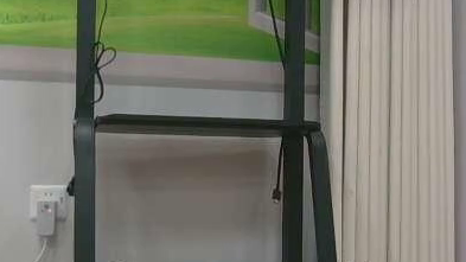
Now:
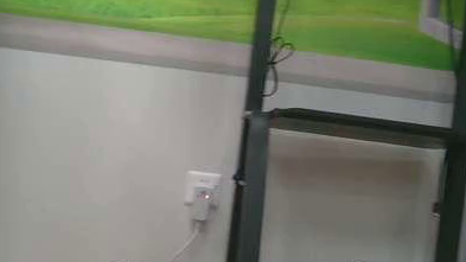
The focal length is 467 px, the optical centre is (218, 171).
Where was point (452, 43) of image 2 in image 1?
[277, 34]
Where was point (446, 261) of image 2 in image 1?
[291, 243]
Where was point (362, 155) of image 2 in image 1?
[207, 150]
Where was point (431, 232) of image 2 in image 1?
[280, 217]
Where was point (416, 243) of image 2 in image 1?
[268, 228]
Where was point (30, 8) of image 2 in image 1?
out of view
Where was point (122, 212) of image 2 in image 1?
out of view
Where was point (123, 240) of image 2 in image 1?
out of view
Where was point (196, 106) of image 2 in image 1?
[30, 117]
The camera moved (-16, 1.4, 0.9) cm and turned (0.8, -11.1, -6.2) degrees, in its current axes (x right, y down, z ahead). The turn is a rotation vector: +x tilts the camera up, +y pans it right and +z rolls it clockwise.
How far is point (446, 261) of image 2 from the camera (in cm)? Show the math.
Match in image 1: (291, 243)
Lens distortion: small
Corrected for the turn = (291, 243) rotated by (-0.8, 11.1, 6.2) degrees = (379, 266)
Shift in x = 379 - 446 = -67 px
Pixels from centre = 379 - 218 = 161 px
Depth = (focal length × move right - pixels from centre × move ahead) / shift = (467 × (-16) - 161 × 0.9) / (-67) = (-7472 - 144.9) / (-67) = -7616.9 / (-67) = 113.7 cm
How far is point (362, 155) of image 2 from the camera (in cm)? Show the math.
Match in image 1: (207, 150)
Lens distortion: small
Corrected for the turn = (207, 150) rotated by (-0.8, 11.1, 6.2) degrees = (300, 160)
Shift in x = 300 - 362 = -62 px
Pixels from centre = 300 - 218 = 82 px
Depth = (focal length × move right - pixels from centre × move ahead) / shift = (467 × (-16) - 82 × 0.9) / (-62) = (-7472 - 73.8) / (-62) = -7545.8 / (-62) = 121.7 cm
